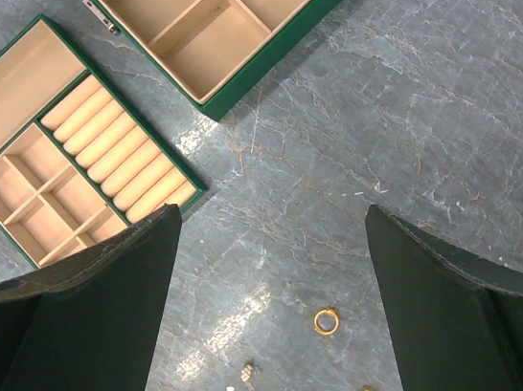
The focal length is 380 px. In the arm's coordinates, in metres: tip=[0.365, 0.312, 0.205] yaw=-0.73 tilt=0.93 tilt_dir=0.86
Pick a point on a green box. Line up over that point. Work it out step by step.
Green box: pixel (214, 30)
Spot straight below the gripper: (281, 199)
Error right in the picture ≈ -0.060 m
Error up in the picture ≈ 0.154 m
Picture right, in the arm's axes = (cos(yaw), sin(yaw)) = (cos(-0.73), sin(-0.73)) = (0.745, -0.667)
Picture up, in the arm's axes = (-sin(yaw), cos(yaw)) = (0.667, 0.745)
Move = error right × picture right + error up × picture up = -0.060 × (0.745, -0.667) + 0.154 × (0.667, 0.745) = (0.058, 0.155) m
New position = tip + move = (0.365, 0.312) + (0.058, 0.155) = (0.423, 0.467) m
Distance to move = √(0.058² + 0.155²) = 0.165 m
Lined up already (within 0.02 m)? 0.165 ≥ 0.02, so no
